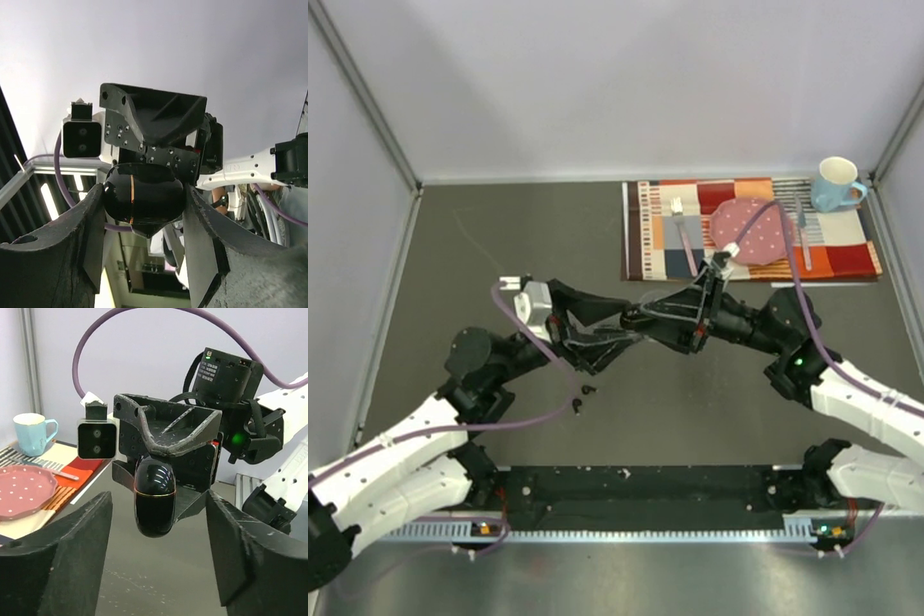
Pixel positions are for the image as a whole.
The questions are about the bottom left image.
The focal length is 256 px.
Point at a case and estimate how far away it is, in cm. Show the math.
Position in the image: (154, 504)
Endpoints: (155, 459), (155, 537)
Size in the image = 537 - 459 = 78 px
Real size ≈ 4.2 cm
Distance = focal length * real size / size in the image = 256 * 4.2 / 78 = 13.8 cm
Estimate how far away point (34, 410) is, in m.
0.90
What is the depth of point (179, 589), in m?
0.46
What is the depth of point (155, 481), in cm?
12.9
